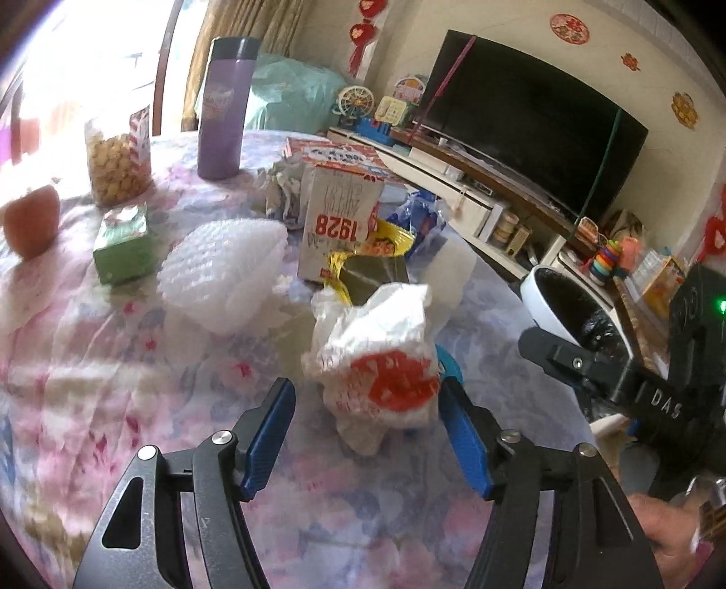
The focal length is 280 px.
The distance between the lens and the surface at (394, 79) is 136.7 cm.
From the lens, the surface at (388, 488) is about 12.9 cm away.
Judging by eye, the surface at (294, 249) is 24.1 cm from the camera.
Seen from the camera, the surface at (449, 323) lies at a depth of 22.9 cm.
Seen from the camera, the surface at (374, 172) lies at a depth of 37.2 cm.
In camera coordinates, the surface at (312, 480) has a depth of 12.2 cm.
Measured from the camera, the surface at (301, 167) is 23.3 cm away.
